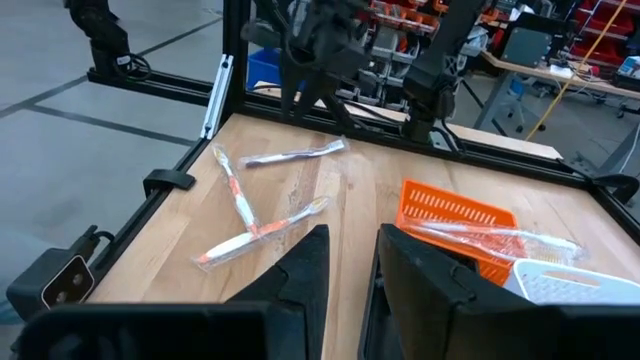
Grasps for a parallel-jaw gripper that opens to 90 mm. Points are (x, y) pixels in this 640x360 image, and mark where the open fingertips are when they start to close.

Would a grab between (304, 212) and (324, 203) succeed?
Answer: No

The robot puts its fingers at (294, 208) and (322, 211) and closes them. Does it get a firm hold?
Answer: No

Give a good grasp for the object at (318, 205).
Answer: [[307, 201], [325, 215]]

